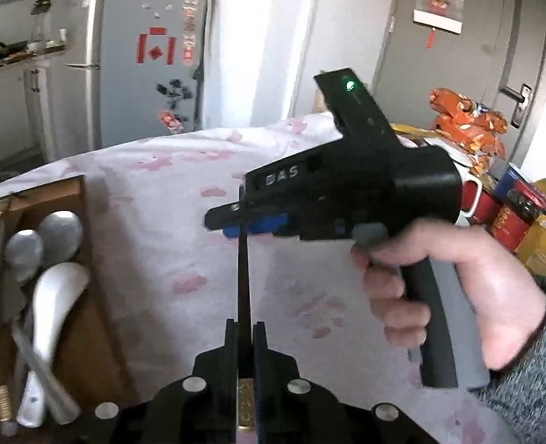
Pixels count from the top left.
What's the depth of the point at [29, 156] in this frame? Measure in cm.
About 145.9 centimeters
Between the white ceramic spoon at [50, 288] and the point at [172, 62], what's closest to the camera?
The white ceramic spoon at [50, 288]
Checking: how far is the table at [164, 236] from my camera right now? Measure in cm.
About 25.8 centimeters
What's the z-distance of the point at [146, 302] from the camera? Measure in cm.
About 19.4 centimeters
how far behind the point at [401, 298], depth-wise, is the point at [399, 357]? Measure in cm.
About 5.3 centimeters
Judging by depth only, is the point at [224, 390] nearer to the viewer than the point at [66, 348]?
Yep
